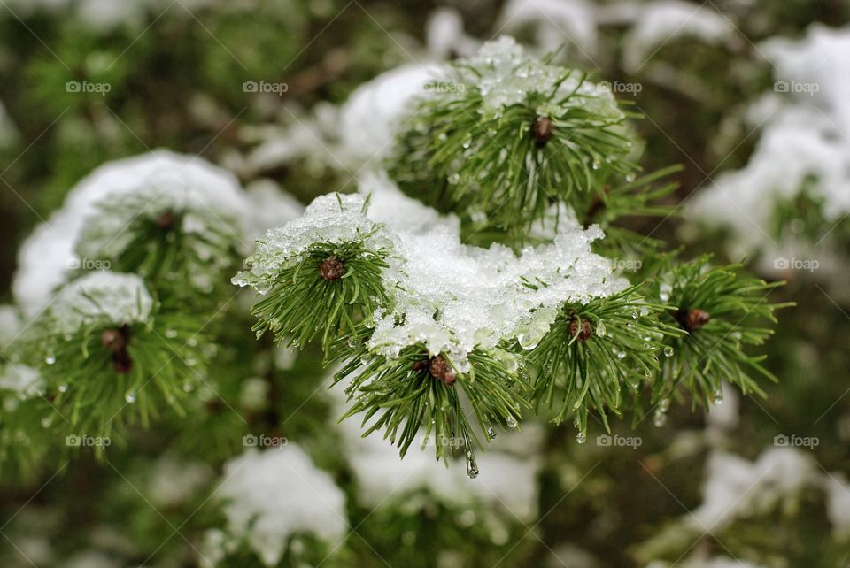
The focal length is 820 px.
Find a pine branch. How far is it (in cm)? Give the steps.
Location: (512, 146)
Opposite edges: (390, 164), (630, 132)
Apparent span = sqrt((630 - 390)^2 + (164 - 132)^2) = 242 px
Real span: about 8.7 cm
Distance from the camera = focal length * real span / apparent span = 820 * 8.7 / 242 = 29.5 cm
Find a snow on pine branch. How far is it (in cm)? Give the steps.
Location: (441, 272)
Opposite edges: (263, 240), (622, 287)
Apparent span = sqrt((622 - 263)^2 + (287 - 240)^2) = 362 px
Real span: about 11.7 cm
Distance from the camera = focal length * real span / apparent span = 820 * 11.7 / 362 = 26.5 cm
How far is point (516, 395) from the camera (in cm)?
24.7
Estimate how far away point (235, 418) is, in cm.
42.1
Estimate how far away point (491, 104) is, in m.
0.290
